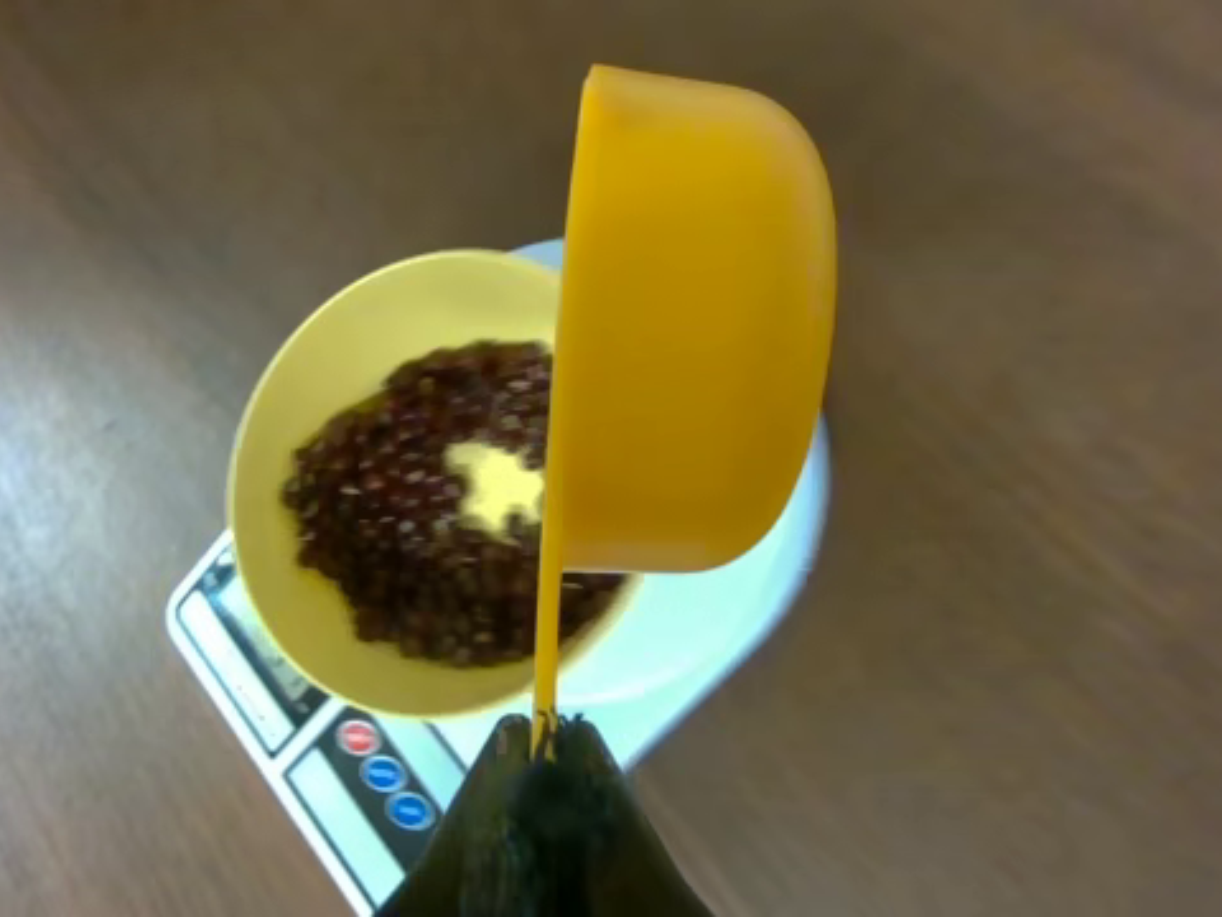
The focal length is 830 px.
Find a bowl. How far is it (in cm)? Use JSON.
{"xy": [451, 296], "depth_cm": 23.4}
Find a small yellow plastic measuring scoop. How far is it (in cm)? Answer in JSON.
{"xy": [696, 317], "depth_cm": 9.5}
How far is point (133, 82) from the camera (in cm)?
38.5
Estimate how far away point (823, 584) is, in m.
0.256
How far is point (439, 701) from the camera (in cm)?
20.1
